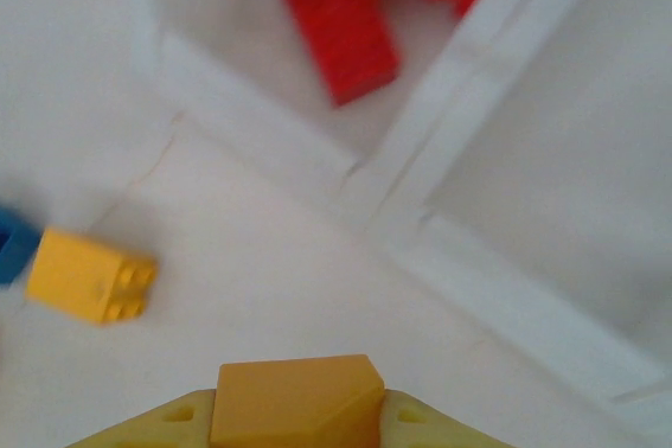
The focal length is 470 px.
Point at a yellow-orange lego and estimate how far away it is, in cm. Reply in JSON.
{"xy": [293, 413], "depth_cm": 8.0}
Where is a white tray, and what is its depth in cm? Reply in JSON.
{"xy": [472, 87], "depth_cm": 12.6}
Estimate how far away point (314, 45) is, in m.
0.19
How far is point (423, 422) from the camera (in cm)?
7.9
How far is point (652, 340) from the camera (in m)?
0.18
